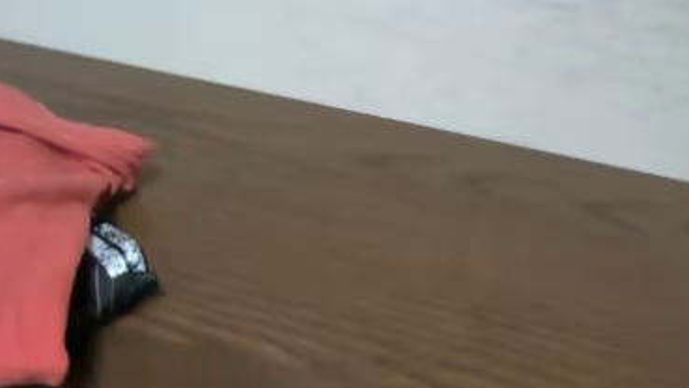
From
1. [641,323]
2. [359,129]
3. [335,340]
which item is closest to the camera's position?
[335,340]

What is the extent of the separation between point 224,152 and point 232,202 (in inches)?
3.03

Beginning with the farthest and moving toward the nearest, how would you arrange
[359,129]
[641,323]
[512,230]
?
[359,129], [512,230], [641,323]

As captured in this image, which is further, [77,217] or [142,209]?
[142,209]

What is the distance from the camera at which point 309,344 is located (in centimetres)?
33.5

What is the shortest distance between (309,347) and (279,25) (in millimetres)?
362

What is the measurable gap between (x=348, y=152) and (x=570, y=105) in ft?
0.736

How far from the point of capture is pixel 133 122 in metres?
0.533

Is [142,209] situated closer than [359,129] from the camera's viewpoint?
Yes

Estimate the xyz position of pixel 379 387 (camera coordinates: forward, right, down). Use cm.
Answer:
(31.5, 1.9, 10.2)

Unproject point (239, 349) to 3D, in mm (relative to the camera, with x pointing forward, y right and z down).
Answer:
(325, -55, 83)

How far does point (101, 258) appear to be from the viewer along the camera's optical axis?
13.12 inches

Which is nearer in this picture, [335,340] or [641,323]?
[335,340]

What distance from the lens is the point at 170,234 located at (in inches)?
15.90

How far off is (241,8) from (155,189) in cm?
23.0

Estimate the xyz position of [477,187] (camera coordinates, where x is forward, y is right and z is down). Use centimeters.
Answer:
(52.2, 11.6, -0.6)

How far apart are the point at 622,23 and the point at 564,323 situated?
305 mm

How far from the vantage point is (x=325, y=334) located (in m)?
0.343

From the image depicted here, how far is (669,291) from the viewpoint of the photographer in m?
0.426

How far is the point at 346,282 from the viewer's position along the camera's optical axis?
0.386 m

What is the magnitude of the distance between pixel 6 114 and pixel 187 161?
0.142 m

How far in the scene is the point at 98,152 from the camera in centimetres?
40.1

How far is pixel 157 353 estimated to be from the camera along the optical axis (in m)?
0.315
